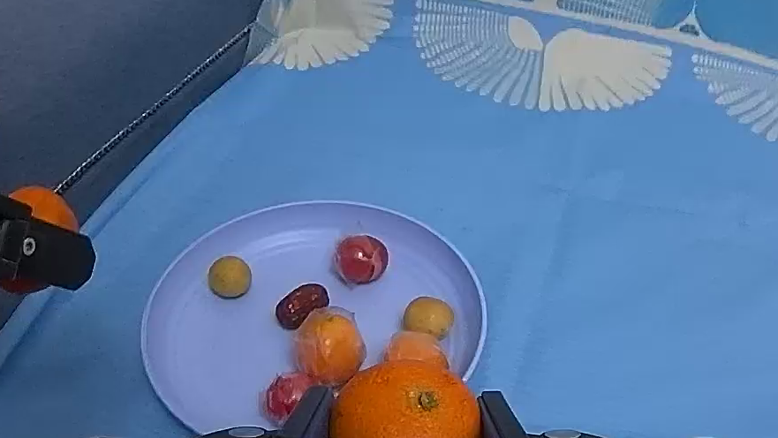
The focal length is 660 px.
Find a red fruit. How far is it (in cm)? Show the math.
Location: (359, 257)
Edges: (334, 259), (388, 259)
Span in the image = 388 - 334 = 54 px
Physical span ≈ 3.3 cm
Depth = focal length × physical span / span in the image = 660 × 3.3 / 54 = 40.3 cm
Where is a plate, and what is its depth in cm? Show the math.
Location: (213, 352)
Edges: (142, 348), (470, 267)
Span in the image = √((470 - 142)² + (348 - 267)²) = 338 px
Physical span ≈ 19.9 cm
Depth = focal length × physical span / span in the image = 660 × 19.9 / 338 = 38.9 cm
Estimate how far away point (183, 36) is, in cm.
55.6
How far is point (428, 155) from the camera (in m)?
0.532
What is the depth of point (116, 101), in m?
0.484
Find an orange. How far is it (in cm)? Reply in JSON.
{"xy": [404, 428], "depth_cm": 12.4}
